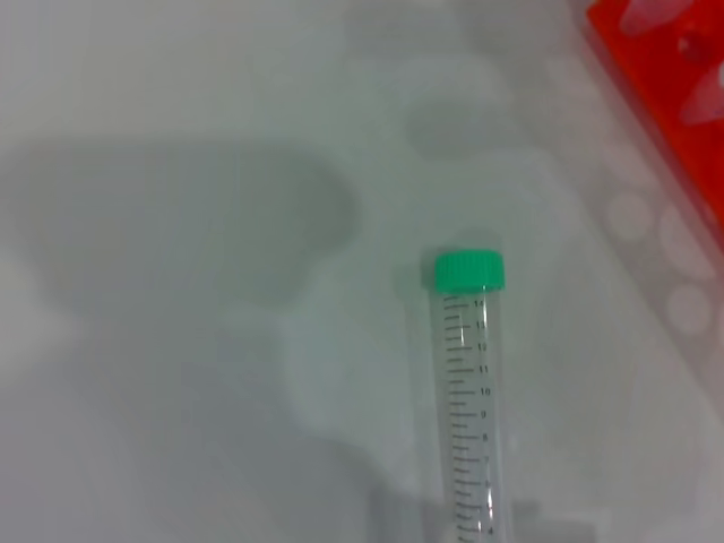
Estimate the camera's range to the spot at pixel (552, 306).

8.9 inches.

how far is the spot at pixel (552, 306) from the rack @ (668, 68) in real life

3.7 inches.

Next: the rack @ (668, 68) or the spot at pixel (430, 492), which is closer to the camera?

The spot at pixel (430, 492).

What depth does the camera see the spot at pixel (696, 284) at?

9.4 inches.

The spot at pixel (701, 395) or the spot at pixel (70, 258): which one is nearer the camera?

The spot at pixel (70, 258).

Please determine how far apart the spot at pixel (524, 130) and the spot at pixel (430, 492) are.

4.8 inches.

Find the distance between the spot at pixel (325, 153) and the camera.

8.6 inches.

